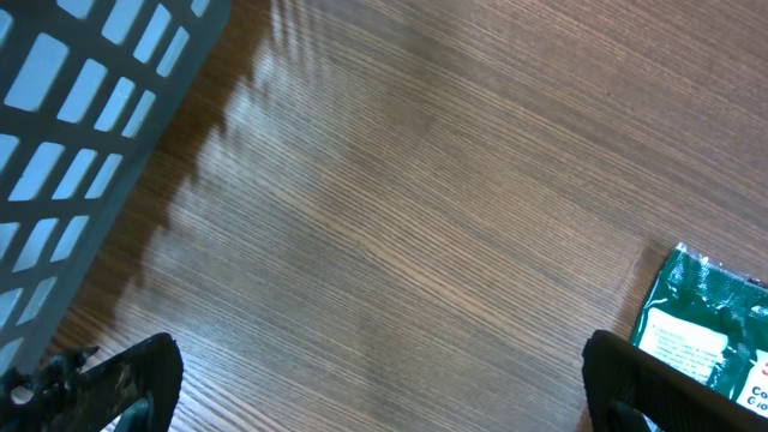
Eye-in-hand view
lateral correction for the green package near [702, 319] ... right
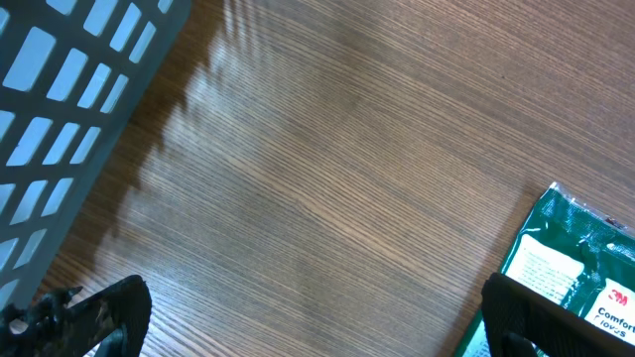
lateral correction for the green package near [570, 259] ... right
